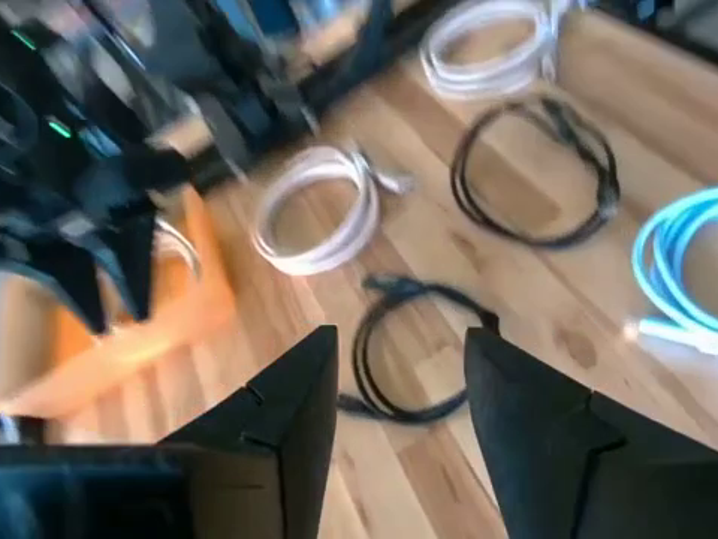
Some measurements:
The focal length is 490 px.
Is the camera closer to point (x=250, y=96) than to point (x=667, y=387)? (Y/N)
N

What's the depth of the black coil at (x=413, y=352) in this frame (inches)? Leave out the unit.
15.4

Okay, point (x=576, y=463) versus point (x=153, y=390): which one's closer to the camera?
point (x=576, y=463)

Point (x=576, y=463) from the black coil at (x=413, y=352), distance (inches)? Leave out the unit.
13.1

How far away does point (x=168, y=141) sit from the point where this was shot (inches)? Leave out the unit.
26.7

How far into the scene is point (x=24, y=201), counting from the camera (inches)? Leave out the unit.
11.5

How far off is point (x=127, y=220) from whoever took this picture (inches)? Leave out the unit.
12.4

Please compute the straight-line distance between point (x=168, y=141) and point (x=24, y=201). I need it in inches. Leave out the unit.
16.3

